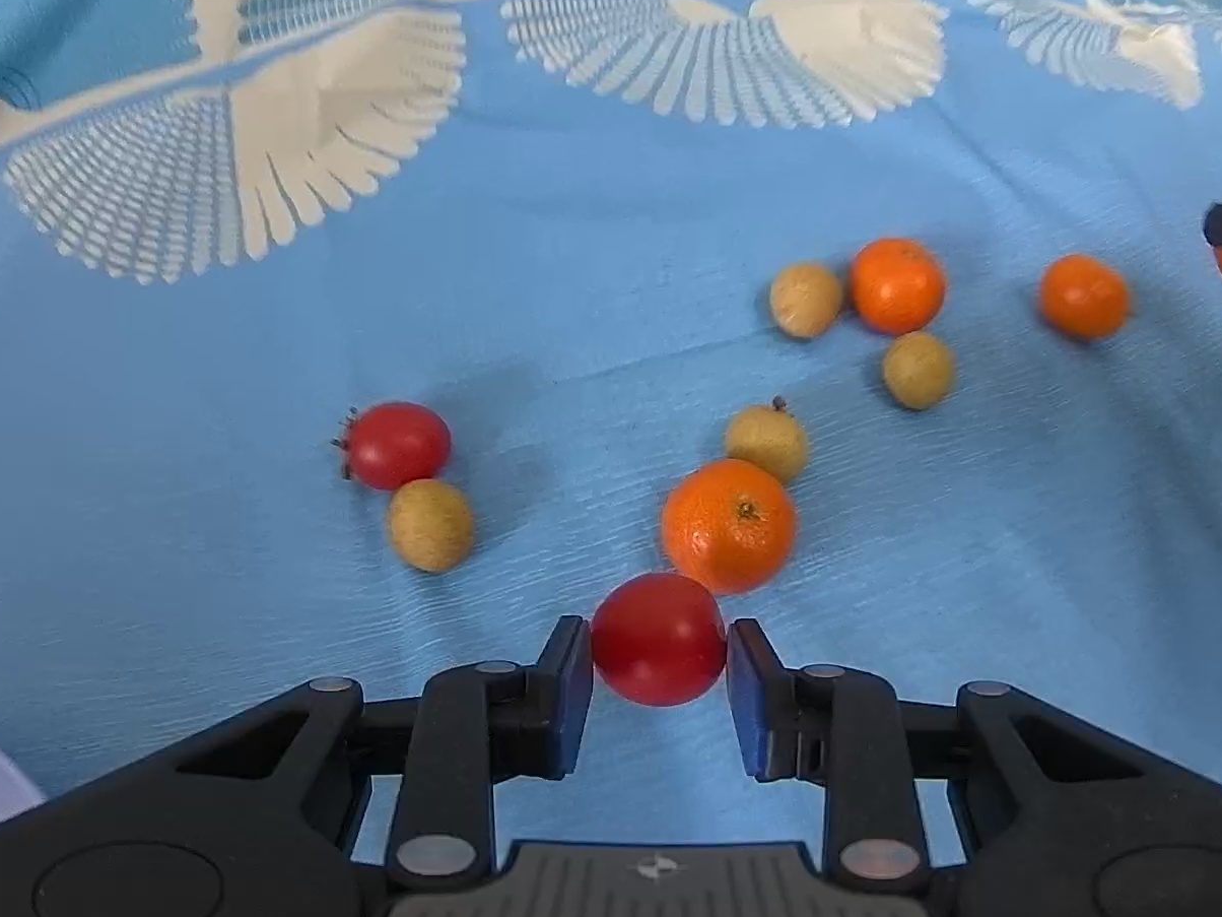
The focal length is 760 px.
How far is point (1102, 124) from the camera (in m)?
0.358
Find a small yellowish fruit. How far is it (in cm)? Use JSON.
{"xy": [765, 437], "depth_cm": 21.6}
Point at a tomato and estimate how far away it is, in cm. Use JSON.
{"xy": [388, 446], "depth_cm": 20.9}
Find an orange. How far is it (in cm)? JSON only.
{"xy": [726, 519], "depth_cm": 19.5}
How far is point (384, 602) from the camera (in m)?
0.202
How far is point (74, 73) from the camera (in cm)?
26.5
